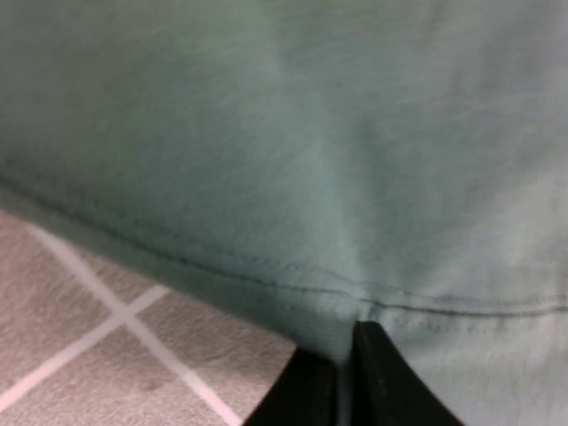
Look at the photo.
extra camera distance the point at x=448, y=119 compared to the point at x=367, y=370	4 centimetres.
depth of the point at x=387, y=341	10 centimetres.
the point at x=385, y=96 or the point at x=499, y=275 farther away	The point at x=499, y=275.
